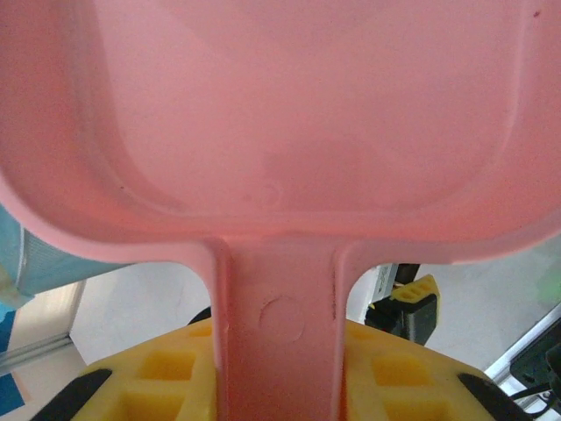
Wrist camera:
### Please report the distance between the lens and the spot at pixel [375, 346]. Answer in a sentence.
The camera sees the spot at pixel [375, 346] at a depth of 7.2 cm.

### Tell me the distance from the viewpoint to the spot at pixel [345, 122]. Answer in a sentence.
The camera is separated from the spot at pixel [345, 122] by 9.6 cm.

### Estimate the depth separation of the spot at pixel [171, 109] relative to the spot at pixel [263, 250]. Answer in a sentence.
The offset in depth of the spot at pixel [171, 109] relative to the spot at pixel [263, 250] is 2.9 cm.

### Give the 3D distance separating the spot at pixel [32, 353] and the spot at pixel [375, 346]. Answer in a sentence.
The estimated distance from the spot at pixel [375, 346] to the spot at pixel [32, 353] is 115.0 cm.

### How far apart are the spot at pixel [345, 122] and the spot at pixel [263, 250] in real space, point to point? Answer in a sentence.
Measured in 3D, the distance from the spot at pixel [345, 122] to the spot at pixel [263, 250] is 4.8 cm.

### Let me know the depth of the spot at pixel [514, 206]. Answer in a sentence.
From the viewpoint of this photo, the spot at pixel [514, 206] is 7.5 cm away.

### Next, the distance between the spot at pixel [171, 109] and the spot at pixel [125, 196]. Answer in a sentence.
The straight-line distance between the spot at pixel [171, 109] and the spot at pixel [125, 196] is 2.8 cm.

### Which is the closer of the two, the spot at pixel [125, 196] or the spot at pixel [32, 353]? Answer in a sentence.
Checking the spot at pixel [125, 196] against the spot at pixel [32, 353], the one with less depth is the spot at pixel [125, 196].

